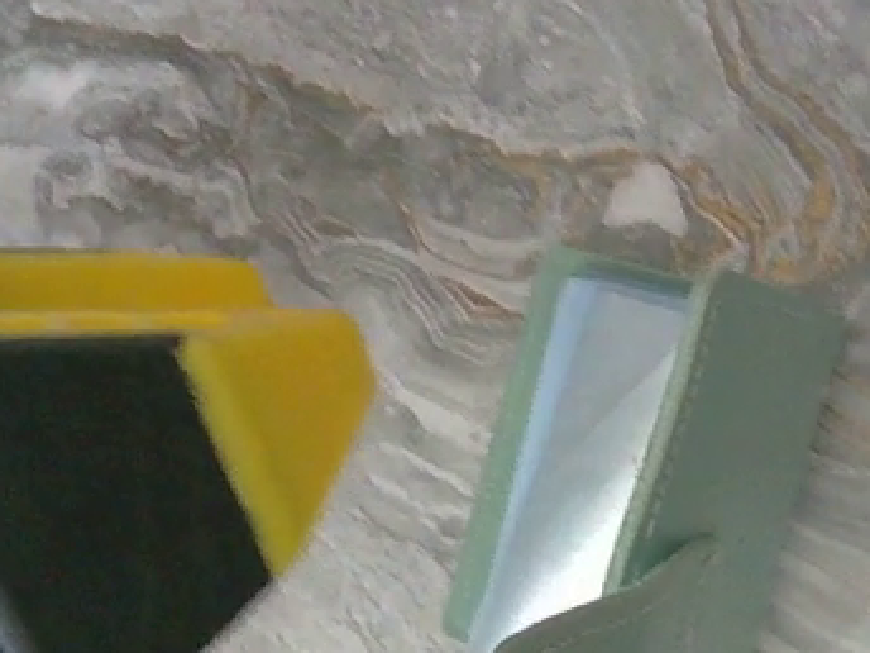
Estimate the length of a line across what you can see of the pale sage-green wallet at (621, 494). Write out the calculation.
Physical span: about 7.6 cm
Edge pixels: (486, 457), (783, 540)
Span in pixels = sqrt((783 - 486)^2 + (540 - 457)^2) = 308 px
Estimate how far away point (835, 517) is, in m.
0.220
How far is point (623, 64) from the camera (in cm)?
25.1
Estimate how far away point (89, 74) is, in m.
0.341
